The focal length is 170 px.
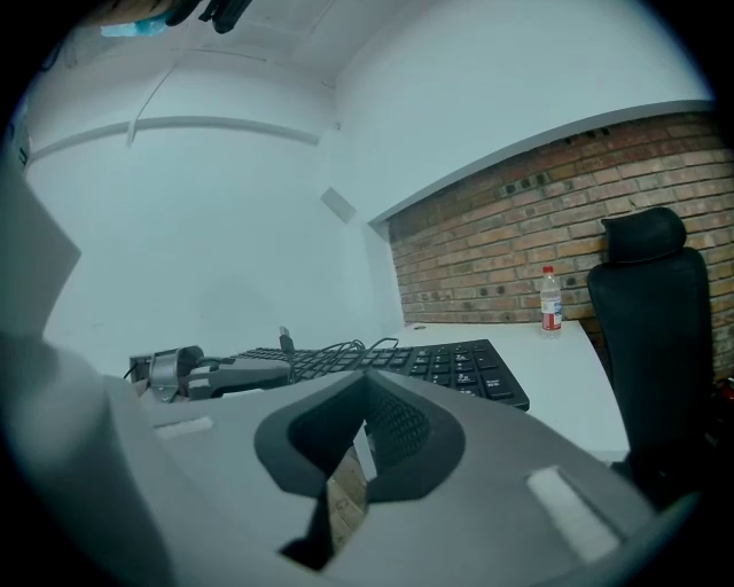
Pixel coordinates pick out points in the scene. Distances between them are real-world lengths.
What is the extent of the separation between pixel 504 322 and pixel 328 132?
1.670m

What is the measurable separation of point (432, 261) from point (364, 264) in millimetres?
411

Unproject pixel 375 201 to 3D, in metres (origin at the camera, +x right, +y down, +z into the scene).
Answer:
(0.052, -0.553, 1.002)

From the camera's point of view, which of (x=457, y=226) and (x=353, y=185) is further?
(x=353, y=185)

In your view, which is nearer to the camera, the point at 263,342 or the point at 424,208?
the point at 263,342

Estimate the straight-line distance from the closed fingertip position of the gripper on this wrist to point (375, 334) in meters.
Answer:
0.972

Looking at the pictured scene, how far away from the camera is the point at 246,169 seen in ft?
2.587

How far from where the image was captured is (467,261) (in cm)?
78.8

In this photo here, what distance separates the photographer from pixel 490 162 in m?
0.544

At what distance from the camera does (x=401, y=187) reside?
0.841 meters

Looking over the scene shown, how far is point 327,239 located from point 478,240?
861 millimetres

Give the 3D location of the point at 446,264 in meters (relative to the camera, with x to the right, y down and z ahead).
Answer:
(0.426, -0.141, 0.877)

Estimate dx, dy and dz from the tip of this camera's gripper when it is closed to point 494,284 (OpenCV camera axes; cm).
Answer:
(59.6, -7.9, 58.9)

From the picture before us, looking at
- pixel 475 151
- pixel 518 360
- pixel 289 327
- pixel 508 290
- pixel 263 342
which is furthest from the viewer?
pixel 289 327

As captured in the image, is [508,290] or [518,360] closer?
[518,360]

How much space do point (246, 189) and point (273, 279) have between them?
55.7 centimetres

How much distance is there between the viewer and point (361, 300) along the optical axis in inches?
43.55

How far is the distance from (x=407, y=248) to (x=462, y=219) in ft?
1.247

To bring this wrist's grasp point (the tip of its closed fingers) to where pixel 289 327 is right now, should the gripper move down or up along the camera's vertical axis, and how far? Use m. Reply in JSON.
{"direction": "down", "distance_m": 0.143}

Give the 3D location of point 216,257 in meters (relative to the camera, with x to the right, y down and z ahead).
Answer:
(-0.743, -0.164, 0.688)

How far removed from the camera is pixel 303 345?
2.931 ft

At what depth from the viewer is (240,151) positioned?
2.502 feet

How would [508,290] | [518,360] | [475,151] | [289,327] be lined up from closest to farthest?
[518,360], [475,151], [508,290], [289,327]

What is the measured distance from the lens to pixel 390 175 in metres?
0.884

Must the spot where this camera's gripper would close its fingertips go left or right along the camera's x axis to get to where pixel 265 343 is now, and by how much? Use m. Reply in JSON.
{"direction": "left", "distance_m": 0.506}

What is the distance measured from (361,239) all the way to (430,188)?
1.620ft

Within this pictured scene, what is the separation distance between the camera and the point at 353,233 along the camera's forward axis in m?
1.111
